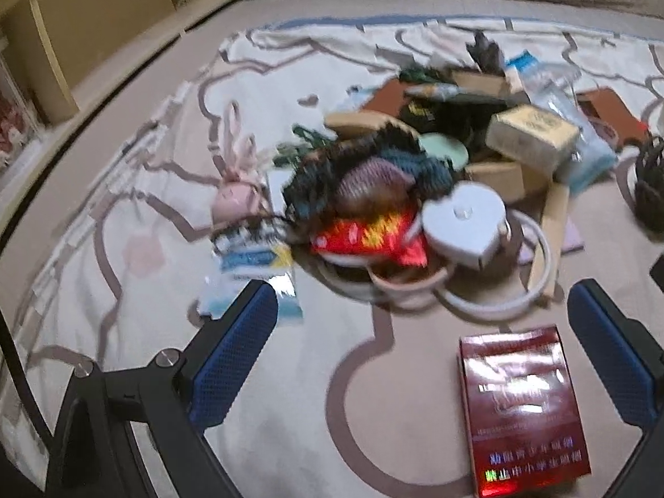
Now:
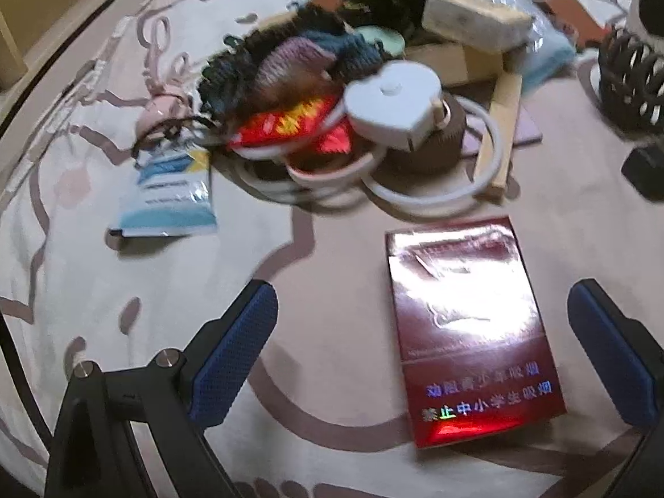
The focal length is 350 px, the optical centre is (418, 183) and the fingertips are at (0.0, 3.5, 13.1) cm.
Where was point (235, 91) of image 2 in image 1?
[319, 199]
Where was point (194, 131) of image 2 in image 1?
[276, 227]
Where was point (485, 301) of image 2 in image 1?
[536, 392]
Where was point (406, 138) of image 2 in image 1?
[477, 259]
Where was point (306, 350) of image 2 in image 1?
[390, 427]
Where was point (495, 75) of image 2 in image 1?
[546, 187]
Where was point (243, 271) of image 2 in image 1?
[330, 362]
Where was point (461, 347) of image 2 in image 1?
[517, 427]
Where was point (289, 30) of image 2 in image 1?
[370, 149]
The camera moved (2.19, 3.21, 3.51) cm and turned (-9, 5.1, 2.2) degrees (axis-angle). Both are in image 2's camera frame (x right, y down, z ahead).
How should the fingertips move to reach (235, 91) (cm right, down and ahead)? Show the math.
Same point in image 1: (319, 199)
Lens distortion: too large to triangulate
Estimated depth ≈ 17.6 cm
Right of the camera ≈ -10.5 cm
Down from the camera ≈ -5.2 cm
From the fingertips = (right, down, depth) − fingertips = (-10.5, -5.2, 17.6) − (0.0, 3.5, 13.1) = (-10.5, -8.7, 4.5) cm
Between the fingers? no
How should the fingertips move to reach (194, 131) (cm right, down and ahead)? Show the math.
Same point in image 1: (276, 227)
Lens distortion: too large to triangulate
Estimated depth ≈ 18.1 cm
Right of the camera ≈ -13.7 cm
Down from the camera ≈ -3.1 cm
From the fingertips = (right, down, depth) − fingertips = (-13.7, -3.1, 18.1) − (0.0, 3.5, 13.1) = (-13.7, -6.6, 5.0) cm
Between the fingers? no
